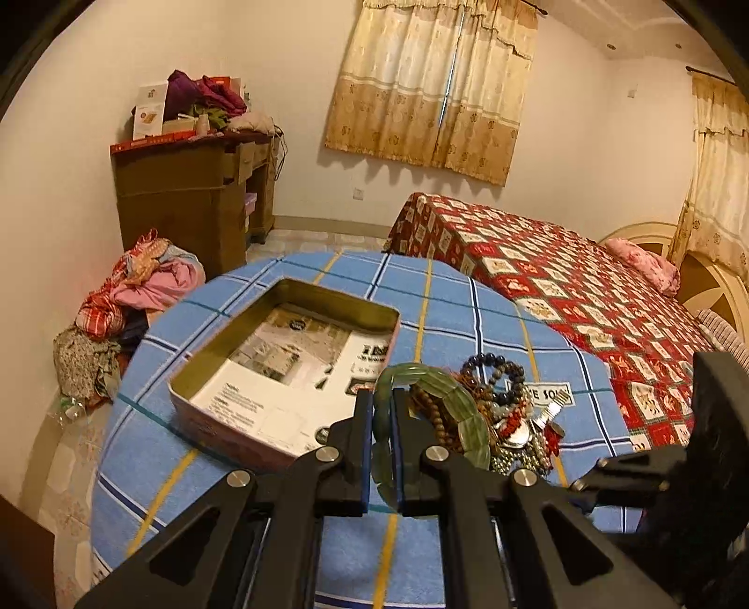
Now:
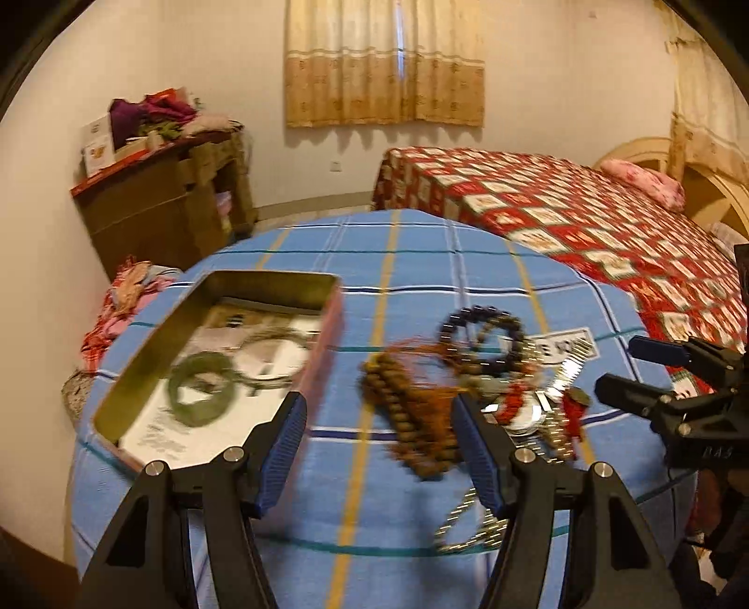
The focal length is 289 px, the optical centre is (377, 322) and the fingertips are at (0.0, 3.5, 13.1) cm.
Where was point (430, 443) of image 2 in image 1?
[458, 441]
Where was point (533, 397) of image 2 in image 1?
[526, 422]
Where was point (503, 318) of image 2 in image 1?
[509, 366]
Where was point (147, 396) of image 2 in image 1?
[213, 372]
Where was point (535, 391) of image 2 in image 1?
[528, 419]
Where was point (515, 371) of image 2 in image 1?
[515, 403]
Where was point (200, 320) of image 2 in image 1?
[264, 317]
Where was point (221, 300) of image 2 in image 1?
[282, 305]
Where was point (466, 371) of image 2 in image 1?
[482, 398]
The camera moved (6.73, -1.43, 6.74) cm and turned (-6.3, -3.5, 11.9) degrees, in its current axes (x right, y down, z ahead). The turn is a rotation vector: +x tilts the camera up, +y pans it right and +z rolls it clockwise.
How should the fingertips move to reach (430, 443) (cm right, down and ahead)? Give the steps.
Same point in image 1: (458, 441)
Lens distortion: too large to triangulate
Estimated depth ≈ 15.7 cm
Right of the camera ≈ 3.1 cm
Down from the camera ≈ 7.1 cm
Offset = (right, down, depth) - fingertips = (3.1, 7.1, 15.7) - (0.0, 3.5, 13.1) = (3.1, 3.6, 2.6) cm
Between the fingers? no
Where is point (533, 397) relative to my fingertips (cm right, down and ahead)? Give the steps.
Same point in image 1: (526, 422)
Lens distortion: too large to triangulate
Estimated depth ≈ 17.9 cm
Right of the camera ≈ 11.1 cm
Down from the camera ≈ 5.3 cm
Offset = (right, down, depth) - fingertips = (11.1, 5.3, 17.9) - (0.0, 3.5, 13.1) = (11.1, 1.8, 4.8) cm
Between the fingers? no
